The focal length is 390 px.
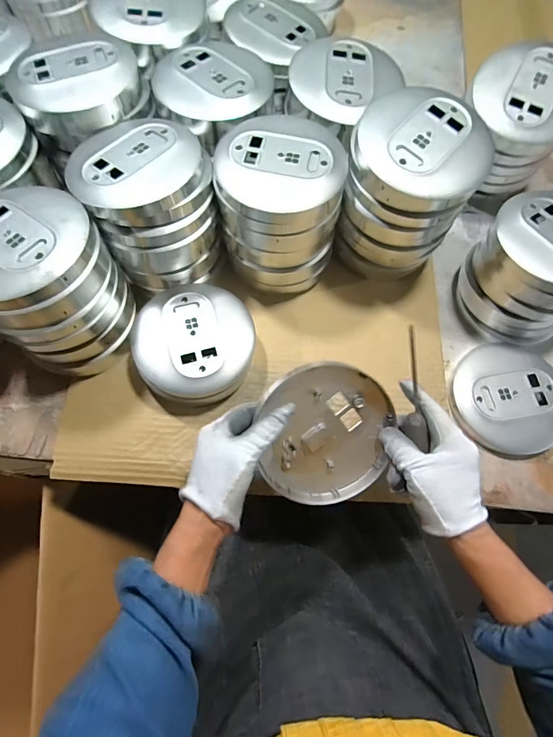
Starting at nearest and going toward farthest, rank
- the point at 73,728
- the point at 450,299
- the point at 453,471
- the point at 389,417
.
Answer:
the point at 73,728 < the point at 453,471 < the point at 389,417 < the point at 450,299

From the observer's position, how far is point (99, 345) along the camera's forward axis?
1.465ft

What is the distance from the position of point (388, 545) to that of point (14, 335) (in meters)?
0.489

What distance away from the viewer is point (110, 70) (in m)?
0.411

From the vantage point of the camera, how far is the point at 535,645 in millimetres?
289

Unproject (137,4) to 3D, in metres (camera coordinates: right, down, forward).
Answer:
(-0.160, -0.421, 0.452)

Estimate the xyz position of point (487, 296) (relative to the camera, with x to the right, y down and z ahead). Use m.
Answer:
(0.253, -0.086, 0.470)

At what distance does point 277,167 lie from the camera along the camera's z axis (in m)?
0.391

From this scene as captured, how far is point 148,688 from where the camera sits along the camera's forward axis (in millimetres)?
271

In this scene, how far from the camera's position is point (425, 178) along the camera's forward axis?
372mm

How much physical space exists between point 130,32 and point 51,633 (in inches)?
27.17

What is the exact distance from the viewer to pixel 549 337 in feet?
1.637

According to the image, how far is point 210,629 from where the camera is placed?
0.300 meters

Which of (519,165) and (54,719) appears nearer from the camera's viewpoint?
(54,719)

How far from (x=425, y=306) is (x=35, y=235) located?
0.446m

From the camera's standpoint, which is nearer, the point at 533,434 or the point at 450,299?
the point at 533,434

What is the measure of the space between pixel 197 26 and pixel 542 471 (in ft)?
2.185

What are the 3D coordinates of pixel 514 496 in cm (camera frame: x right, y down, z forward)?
(26.7, 14.4, 44.0)

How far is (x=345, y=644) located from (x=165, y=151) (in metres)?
0.507

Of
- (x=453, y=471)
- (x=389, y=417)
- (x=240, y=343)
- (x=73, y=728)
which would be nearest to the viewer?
(x=73, y=728)

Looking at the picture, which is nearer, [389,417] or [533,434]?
[389,417]

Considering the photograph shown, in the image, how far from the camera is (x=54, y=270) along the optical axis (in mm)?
341

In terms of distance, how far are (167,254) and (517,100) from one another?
44.5 centimetres
